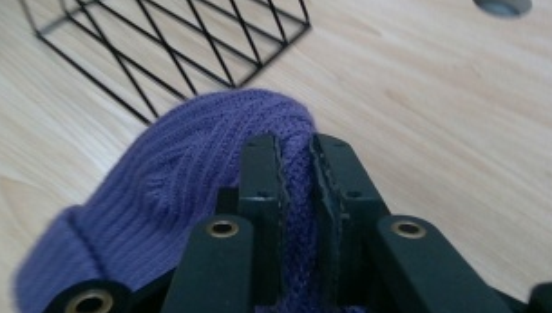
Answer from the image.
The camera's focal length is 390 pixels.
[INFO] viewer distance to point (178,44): 33 cm.
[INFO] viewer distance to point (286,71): 31 cm.
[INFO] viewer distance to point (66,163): 27 cm.
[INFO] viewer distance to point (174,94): 30 cm.
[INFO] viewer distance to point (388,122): 28 cm.
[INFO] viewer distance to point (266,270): 8 cm.
